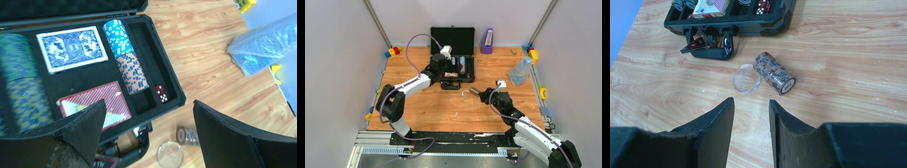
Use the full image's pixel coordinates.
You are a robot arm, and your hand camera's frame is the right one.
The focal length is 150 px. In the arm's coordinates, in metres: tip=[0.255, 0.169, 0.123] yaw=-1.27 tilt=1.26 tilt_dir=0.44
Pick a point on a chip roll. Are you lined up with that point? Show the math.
Chip roll: at (774, 73)
Where the gripper would land if it went straight down: (782, 115)
Offset right in the image ≈ 0.004 m
Offset up in the image ≈ 0.056 m
Image right, in the arm's axes = (cos(yaw), sin(yaw)) = (cos(-1.27), sin(-1.27)) = (0.296, -0.955)
Image up, in the arm's axes = (-sin(yaw), cos(yaw)) = (0.955, 0.296)
Move = offset right * image right + offset up * image up = 0.004 * (0.296, -0.955) + 0.056 * (0.955, 0.296) = (0.055, 0.013) m
New position = tip + move = (0.255, 0.169) + (0.055, 0.013) = (0.310, 0.182) m
Distance to move = sqrt(0.055^2 + 0.013^2) = 0.057 m
Lined up (within 0.02 m)? 0.057 >= 0.02, so no
